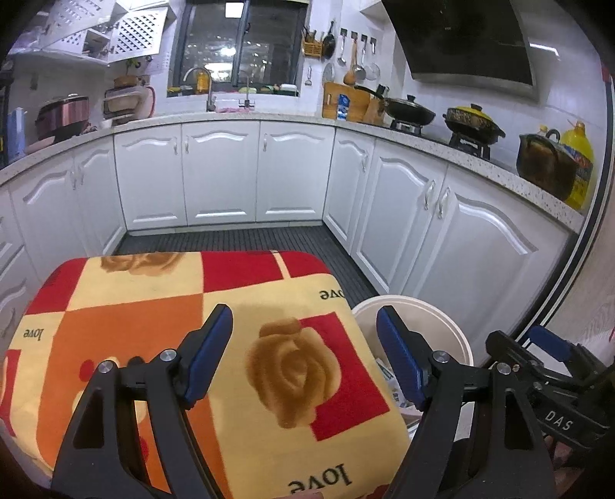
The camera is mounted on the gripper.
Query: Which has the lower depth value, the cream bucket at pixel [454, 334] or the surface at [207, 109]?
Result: cream bucket at pixel [454, 334]
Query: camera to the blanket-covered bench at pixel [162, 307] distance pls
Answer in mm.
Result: 283
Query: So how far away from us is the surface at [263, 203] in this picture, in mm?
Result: 1492
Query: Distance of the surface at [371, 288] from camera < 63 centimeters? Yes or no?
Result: no
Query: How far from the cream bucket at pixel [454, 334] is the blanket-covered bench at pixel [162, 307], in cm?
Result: 52.5
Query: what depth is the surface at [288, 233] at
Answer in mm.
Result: 1564
